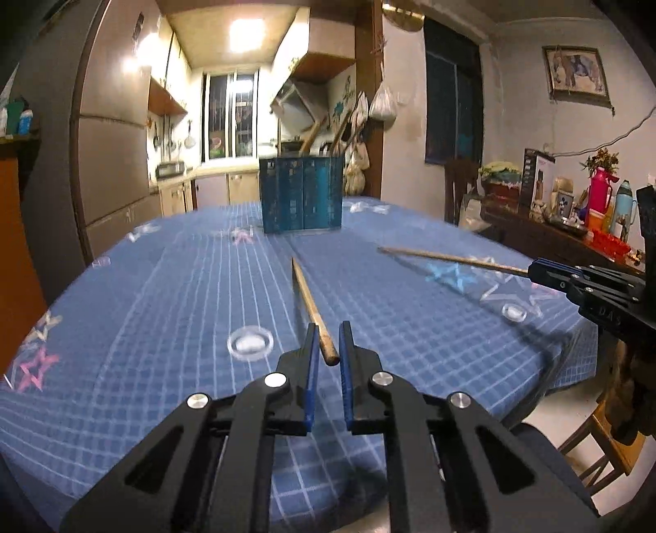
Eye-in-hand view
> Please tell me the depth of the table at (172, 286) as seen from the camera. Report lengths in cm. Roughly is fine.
Depth: 26 cm.
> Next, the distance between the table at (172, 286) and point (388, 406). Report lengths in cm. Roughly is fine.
28 cm or so.
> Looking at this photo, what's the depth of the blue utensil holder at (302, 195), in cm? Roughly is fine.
It's about 42 cm away.
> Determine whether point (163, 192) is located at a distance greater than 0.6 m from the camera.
yes
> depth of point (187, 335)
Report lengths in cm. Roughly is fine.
Roughly 18 cm.
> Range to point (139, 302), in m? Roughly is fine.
About 0.22 m from the camera.
